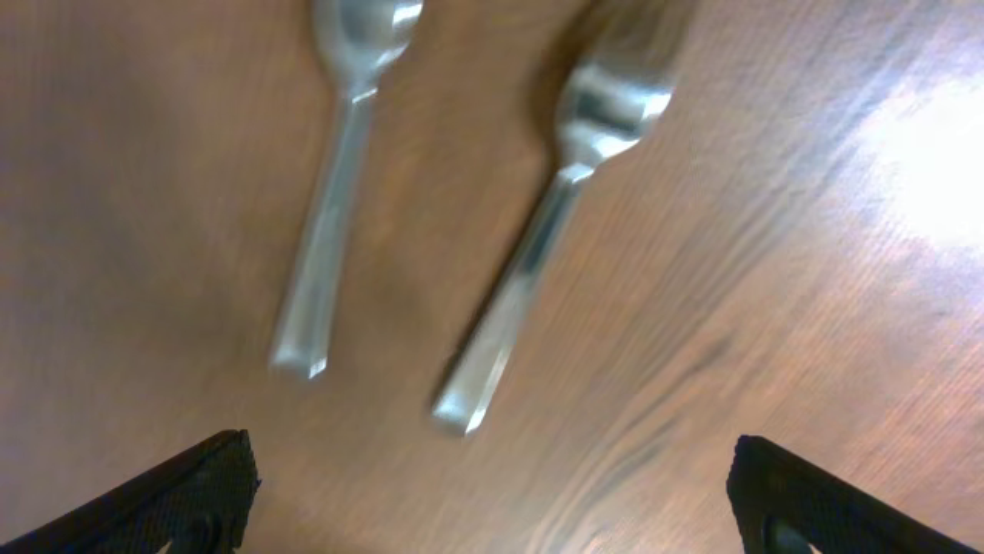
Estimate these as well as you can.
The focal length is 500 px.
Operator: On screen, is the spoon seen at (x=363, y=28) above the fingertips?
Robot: yes
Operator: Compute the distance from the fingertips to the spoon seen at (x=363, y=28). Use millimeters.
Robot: 144 mm
